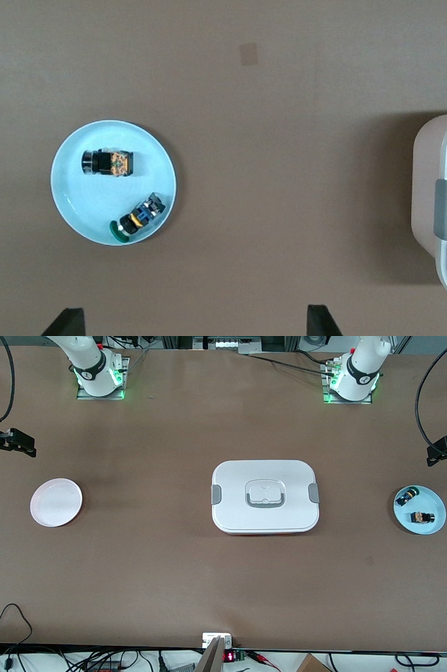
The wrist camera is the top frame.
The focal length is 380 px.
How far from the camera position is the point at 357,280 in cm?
56.5

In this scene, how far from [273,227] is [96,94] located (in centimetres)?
32.5

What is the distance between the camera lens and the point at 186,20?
526 mm

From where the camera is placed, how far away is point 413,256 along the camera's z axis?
556 millimetres

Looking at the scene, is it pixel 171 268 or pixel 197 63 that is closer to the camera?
pixel 197 63

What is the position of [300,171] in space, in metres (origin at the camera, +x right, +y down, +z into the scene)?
(0.113, 0.005, 0.547)

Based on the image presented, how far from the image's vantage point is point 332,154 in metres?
0.542

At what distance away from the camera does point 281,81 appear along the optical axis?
1.744 feet

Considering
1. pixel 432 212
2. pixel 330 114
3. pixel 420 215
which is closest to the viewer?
pixel 432 212

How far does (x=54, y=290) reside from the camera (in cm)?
59.1

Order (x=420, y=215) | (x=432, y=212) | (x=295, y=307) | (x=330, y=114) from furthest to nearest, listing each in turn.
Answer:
(x=295, y=307) > (x=330, y=114) > (x=420, y=215) > (x=432, y=212)

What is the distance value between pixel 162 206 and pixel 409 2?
443 mm

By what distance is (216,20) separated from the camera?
1.721ft

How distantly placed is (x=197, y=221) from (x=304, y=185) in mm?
167

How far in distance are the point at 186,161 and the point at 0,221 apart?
30.9 cm

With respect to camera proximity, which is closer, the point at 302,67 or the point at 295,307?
the point at 302,67

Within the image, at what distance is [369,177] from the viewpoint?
0.544 metres

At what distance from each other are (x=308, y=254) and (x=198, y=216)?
0.571ft

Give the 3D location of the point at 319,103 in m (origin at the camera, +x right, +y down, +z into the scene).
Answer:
(0.136, -0.091, 0.533)

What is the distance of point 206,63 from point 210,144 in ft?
0.374

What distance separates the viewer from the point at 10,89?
0.552 metres

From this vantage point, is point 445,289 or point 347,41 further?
point 445,289

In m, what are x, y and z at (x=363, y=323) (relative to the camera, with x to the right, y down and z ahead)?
(0.215, 0.240, 0.574)
